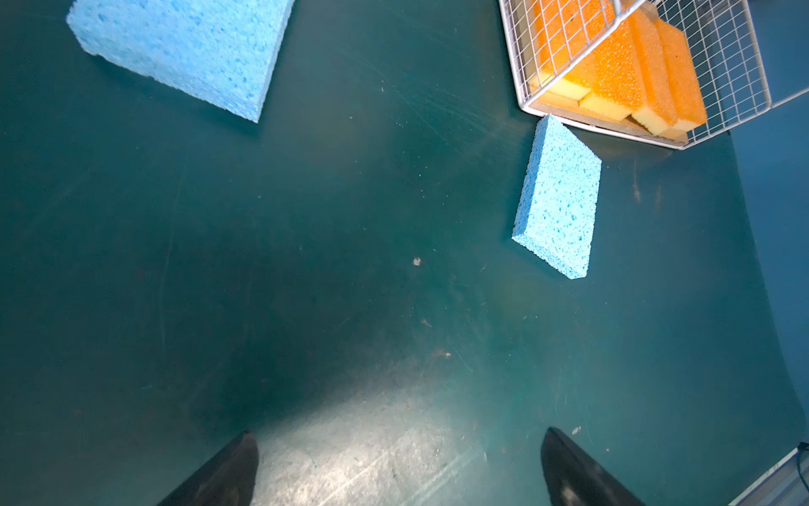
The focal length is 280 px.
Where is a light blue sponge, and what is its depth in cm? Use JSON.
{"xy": [554, 224], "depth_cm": 23.3}
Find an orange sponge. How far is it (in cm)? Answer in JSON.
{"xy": [687, 93], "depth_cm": 32.5}
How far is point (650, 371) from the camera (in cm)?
28.3
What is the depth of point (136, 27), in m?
0.13
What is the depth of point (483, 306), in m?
0.21
